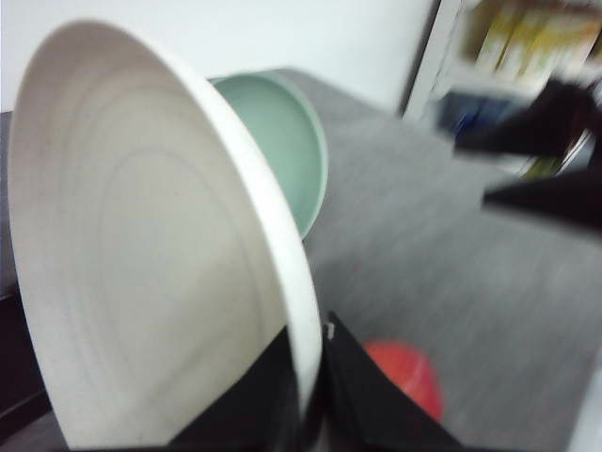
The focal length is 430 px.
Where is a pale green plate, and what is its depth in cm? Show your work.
Location: (277, 113)
Opposite edges: (250, 74), (322, 199)
Span in pixels = √((322 − 250)² + (199 − 74)²) = 144 px
Actual span ≈ 14.8 cm
Distance = focal length × actual span ÷ span in pixels = 430 × 14.8 ÷ 144 = 44.2 cm
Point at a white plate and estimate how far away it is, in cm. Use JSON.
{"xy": [162, 263], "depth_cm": 17.2}
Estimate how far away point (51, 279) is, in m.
0.22
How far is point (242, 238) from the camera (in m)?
0.14
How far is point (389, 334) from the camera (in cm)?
44.3
